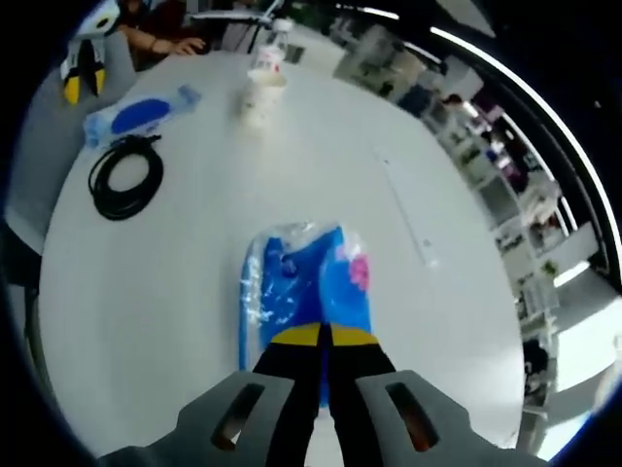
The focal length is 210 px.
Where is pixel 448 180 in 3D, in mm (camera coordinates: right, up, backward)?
(437, 181, -603)

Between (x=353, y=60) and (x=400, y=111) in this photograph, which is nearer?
(x=400, y=111)

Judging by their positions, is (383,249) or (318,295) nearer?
(318,295)

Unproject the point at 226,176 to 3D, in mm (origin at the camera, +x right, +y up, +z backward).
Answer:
(-116, 69, -226)

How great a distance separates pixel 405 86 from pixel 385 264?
4478 millimetres

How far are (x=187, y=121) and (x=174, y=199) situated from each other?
15.7 cm

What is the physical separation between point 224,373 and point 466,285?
0.46 metres

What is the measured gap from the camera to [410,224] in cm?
34.9

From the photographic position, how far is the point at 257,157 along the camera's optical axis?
0.26m

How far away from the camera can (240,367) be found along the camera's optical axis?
13.9cm

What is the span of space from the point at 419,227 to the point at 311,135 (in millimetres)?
262

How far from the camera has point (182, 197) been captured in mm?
187

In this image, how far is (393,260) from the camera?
0.28 meters

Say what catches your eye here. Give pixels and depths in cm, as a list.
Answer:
- thin pale strip (403, 209): 36.2 cm
- blue plastic packet (306, 277): 13.7 cm
- white table (175, 292): 14.5 cm

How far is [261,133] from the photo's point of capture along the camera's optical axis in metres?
0.29

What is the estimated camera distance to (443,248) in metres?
0.37

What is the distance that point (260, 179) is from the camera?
24.8 cm

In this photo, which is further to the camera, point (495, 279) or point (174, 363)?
point (495, 279)
